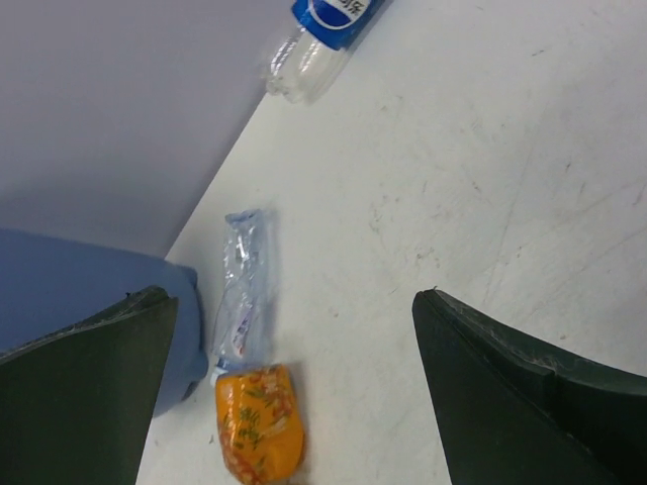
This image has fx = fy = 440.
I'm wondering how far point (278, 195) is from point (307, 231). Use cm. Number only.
6.7
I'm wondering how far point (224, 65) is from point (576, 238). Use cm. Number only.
37.6
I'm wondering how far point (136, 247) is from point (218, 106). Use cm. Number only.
25.0
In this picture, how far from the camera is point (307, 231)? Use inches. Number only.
16.1
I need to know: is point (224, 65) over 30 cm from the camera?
yes
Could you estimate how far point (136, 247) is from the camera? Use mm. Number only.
615
